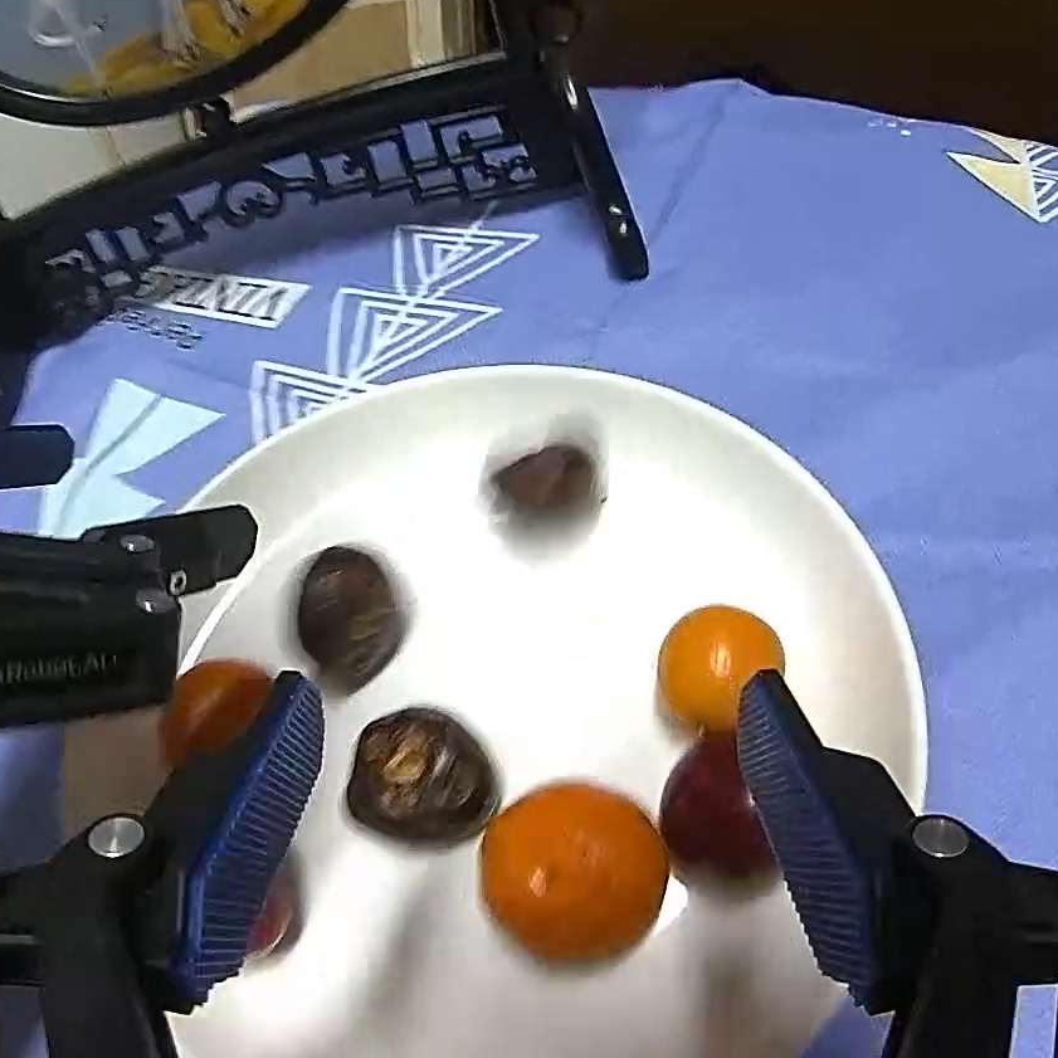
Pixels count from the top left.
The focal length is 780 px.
In the real world, how wide is the dark fruit @ [347, 612]? (Unit: centimeters)
3.5
Who is nearer to the camera, the white plate @ [656, 1052] or the dark fruit @ [347, 612]?
white plate
Please tell me the depth of the black carved stand @ [581, 141] as seen from the camera. (Unit: centimeters)
33.8
dist the dark fruit @ [347, 612] to the white plate @ [656, 1052]? (Unit: centimeters)
15.0
